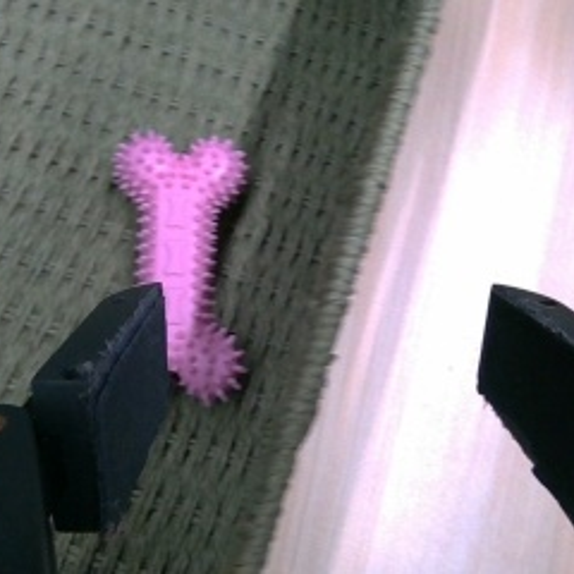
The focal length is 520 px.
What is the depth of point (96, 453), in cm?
7.0
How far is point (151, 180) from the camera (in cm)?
22.2
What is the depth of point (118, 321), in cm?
8.4
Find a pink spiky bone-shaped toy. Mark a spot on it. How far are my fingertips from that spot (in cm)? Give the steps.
Where the fingertips would meet: pixel (324, 321), depth ≈ 11.4 cm
Pink spiky bone-shaped toy: pixel (185, 257), depth ≈ 21.6 cm
Ahead = object depth - fingertip depth = 21.6 - 11.4 = 10.2 cm
Right of the fingertips ≈ -4.9 cm
Down from the fingertips ≈ -2.0 cm
Total distance = √(ahead² + right² + down²) = √(10.2² + (-4.9)² + (-2.0)²) = 11.5 cm
